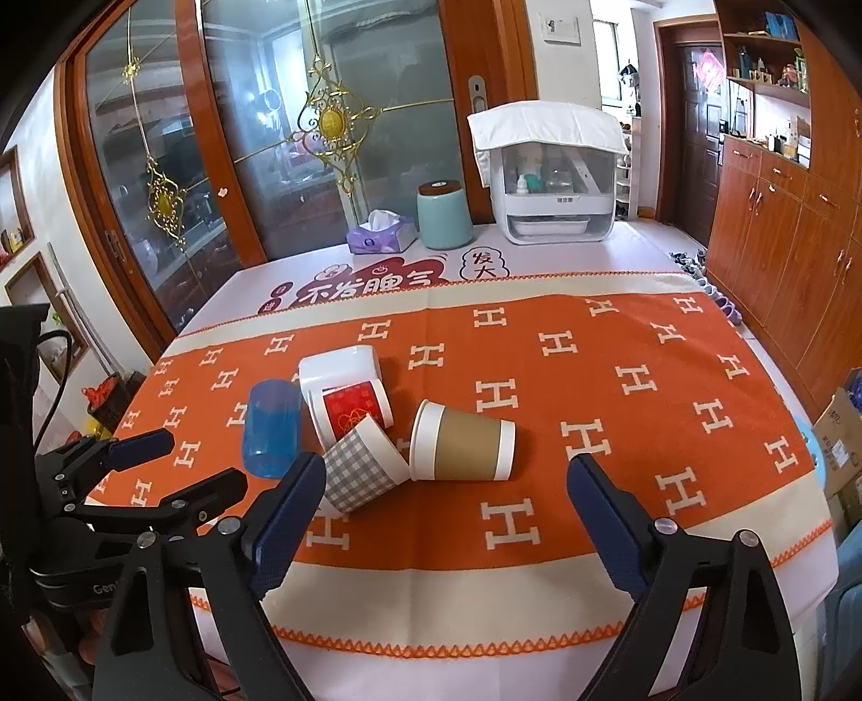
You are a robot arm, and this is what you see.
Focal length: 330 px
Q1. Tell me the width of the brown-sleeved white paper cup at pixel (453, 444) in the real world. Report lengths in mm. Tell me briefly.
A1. About 60 mm across.

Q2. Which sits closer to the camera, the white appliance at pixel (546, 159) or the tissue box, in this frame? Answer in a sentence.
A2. The closer one is the white appliance.

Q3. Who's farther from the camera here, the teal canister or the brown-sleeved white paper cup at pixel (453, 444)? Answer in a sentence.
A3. The teal canister is farther.

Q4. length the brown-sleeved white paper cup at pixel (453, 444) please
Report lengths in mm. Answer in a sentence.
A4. It measures roughly 87 mm.

